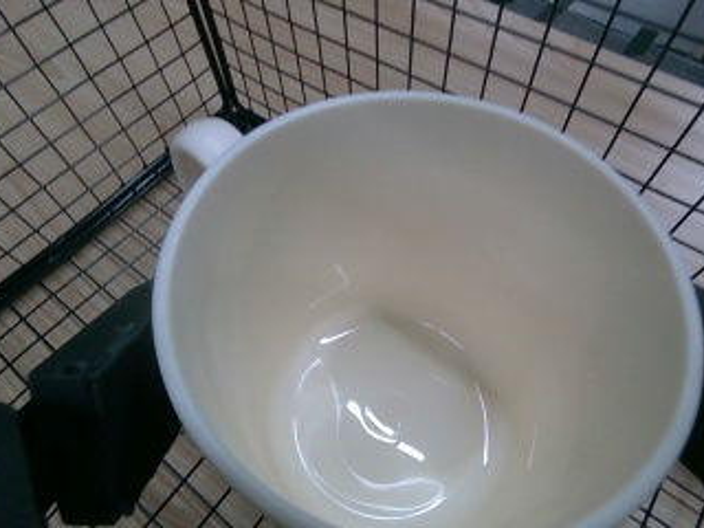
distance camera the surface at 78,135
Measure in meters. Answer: About 0.238 meters.
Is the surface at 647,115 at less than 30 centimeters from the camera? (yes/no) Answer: Yes.
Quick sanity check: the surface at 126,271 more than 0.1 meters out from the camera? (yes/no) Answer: Yes.
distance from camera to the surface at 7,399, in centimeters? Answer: About 17.0 centimeters.
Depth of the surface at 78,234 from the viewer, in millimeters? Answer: About 201 millimeters.
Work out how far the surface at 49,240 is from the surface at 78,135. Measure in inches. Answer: About 2.6 inches.
